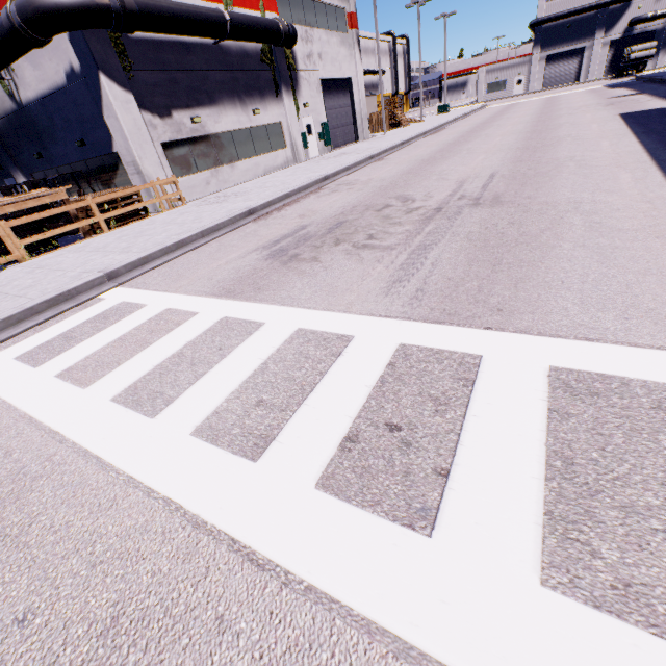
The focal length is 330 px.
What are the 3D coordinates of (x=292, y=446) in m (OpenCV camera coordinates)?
(-0.33, 0.95, 2.78)

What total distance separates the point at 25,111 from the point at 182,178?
320 inches

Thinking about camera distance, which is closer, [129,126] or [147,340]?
[147,340]

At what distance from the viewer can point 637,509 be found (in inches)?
76.8

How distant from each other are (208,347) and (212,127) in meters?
16.5

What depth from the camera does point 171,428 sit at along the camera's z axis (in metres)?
3.23

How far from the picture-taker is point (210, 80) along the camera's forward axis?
16078 millimetres

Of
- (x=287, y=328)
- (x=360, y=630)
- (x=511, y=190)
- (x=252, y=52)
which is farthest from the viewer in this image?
(x=252, y=52)

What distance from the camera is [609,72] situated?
167 ft

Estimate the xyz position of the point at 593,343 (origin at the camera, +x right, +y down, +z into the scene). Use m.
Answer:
(2.48, 0.10, 3.17)

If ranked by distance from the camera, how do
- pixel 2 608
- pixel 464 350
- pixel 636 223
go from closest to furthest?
pixel 2 608, pixel 464 350, pixel 636 223

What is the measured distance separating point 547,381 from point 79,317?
288 inches

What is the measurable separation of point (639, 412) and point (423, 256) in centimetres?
379

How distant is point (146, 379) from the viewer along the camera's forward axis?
4.02 meters

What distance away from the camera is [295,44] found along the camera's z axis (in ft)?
64.3

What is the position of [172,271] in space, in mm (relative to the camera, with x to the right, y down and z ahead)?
(-3636, -1400, 7531)

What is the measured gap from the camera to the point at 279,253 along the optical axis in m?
7.22

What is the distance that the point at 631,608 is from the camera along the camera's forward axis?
1606 mm

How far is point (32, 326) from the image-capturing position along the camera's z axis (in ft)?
20.0

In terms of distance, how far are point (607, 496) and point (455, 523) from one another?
3.08ft

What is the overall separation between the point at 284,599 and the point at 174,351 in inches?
135

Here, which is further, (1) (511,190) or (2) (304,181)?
(2) (304,181)
